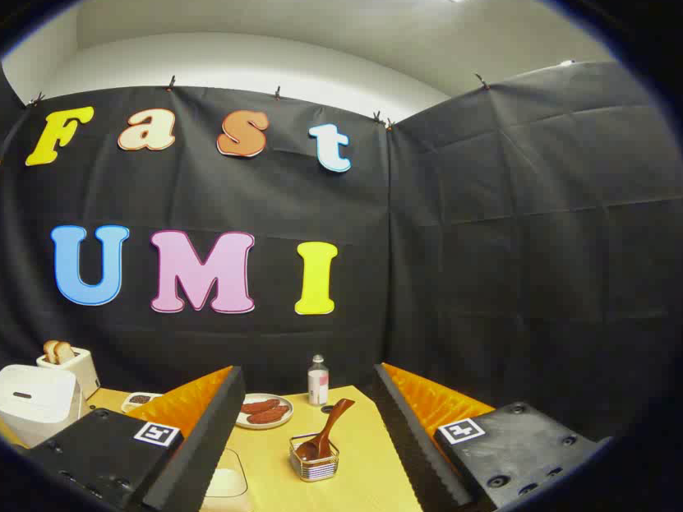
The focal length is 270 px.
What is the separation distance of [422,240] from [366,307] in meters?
0.419

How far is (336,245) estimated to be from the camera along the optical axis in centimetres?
111.4

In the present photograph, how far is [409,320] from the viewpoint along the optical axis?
1.082 m

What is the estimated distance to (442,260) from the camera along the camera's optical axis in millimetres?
1001

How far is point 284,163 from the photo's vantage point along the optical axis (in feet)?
3.404

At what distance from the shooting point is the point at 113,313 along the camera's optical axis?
611 mm

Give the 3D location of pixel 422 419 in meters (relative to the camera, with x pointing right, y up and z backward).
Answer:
(0.036, -0.075, -0.084)

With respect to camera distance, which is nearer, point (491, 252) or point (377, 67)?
point (491, 252)

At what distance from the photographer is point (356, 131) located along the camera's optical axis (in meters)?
1.260

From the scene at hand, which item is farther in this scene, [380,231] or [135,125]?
[380,231]

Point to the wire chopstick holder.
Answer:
(315, 463)

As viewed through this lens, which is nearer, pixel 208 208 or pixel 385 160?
pixel 208 208

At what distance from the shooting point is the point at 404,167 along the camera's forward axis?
121.5cm

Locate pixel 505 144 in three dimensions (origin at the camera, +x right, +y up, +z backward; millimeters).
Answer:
(655, 478, -786)

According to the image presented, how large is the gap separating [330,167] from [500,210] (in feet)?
2.454

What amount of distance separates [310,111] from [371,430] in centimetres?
147.2

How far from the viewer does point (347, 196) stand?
118.5cm

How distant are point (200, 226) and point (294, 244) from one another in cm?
37.2
